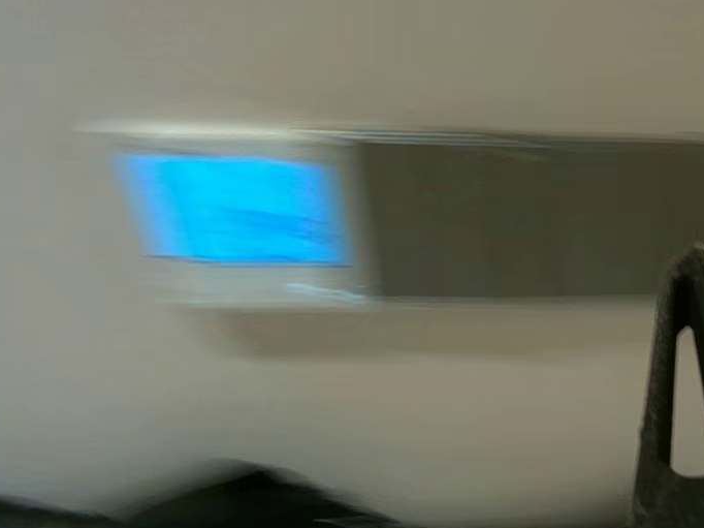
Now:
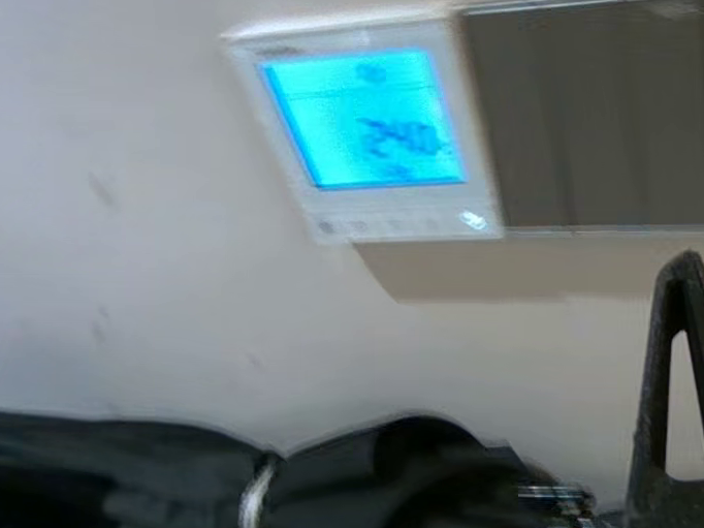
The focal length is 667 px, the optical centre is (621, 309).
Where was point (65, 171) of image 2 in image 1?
out of view
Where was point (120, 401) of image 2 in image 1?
out of view
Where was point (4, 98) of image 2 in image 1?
out of view
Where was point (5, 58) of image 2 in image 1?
out of view
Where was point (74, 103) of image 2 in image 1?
out of view
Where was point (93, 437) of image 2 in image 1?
out of view
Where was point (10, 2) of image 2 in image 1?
out of view
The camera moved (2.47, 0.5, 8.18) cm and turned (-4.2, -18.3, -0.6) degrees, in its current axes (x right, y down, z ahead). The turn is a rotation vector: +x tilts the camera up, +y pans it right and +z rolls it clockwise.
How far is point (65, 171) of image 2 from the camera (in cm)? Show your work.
In image 1: out of view, so can't triangulate
Estimated depth ≈ 30.4 cm
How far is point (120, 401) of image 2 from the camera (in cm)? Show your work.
In image 1: out of view, so can't triangulate
Estimated depth ≈ 40.3 cm
